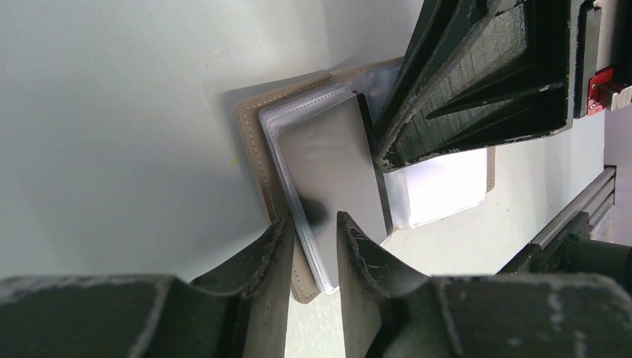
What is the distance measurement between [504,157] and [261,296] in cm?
30.8

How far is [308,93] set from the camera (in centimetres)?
15.0

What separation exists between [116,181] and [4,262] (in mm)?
37

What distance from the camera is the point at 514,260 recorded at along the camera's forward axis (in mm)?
335

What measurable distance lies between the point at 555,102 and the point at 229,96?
0.433 ft

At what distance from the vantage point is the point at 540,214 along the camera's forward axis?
37.6 cm

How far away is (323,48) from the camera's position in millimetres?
163

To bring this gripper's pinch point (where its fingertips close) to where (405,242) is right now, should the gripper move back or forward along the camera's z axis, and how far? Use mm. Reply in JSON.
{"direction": "forward", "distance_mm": 66}

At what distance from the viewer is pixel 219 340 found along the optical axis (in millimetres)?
49

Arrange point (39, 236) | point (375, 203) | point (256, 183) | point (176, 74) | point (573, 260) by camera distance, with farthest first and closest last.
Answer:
point (573, 260), point (375, 203), point (256, 183), point (176, 74), point (39, 236)

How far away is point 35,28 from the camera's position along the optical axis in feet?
0.314

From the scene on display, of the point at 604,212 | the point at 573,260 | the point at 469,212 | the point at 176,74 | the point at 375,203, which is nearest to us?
the point at 176,74

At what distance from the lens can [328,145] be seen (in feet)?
0.498

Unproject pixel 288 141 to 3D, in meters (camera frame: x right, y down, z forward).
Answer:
(-0.013, -0.017, 0.140)

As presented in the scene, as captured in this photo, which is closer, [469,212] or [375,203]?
[375,203]

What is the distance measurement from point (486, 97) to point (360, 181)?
0.069 metres

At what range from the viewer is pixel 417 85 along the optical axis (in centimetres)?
13.3

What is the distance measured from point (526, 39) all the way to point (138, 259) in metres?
0.166

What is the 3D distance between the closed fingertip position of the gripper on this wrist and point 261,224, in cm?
2.5

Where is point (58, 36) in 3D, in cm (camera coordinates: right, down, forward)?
(-8.1, -4.5, 9.9)

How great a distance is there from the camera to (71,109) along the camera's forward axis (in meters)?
0.102

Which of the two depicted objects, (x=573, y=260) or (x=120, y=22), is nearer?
(x=120, y=22)

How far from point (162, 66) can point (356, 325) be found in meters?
0.110

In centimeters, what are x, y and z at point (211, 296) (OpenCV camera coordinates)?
(-1.4, 1.5, 4.3)

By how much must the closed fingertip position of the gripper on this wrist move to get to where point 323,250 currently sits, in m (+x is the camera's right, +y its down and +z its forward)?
(0.004, 0.016, 0.007)

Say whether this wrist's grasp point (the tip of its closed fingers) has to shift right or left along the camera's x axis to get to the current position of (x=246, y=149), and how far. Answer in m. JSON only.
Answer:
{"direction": "left", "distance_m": 0.029}
